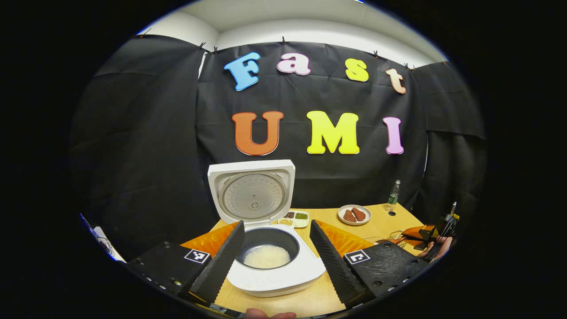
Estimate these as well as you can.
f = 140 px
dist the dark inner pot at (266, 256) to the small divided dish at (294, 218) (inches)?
13 inches
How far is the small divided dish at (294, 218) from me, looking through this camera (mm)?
650 millimeters
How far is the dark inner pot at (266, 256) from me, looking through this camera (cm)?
34 centimeters
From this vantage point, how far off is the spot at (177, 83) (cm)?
52 centimeters
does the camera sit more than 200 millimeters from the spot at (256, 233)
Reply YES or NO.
YES
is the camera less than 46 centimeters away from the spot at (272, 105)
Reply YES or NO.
NO
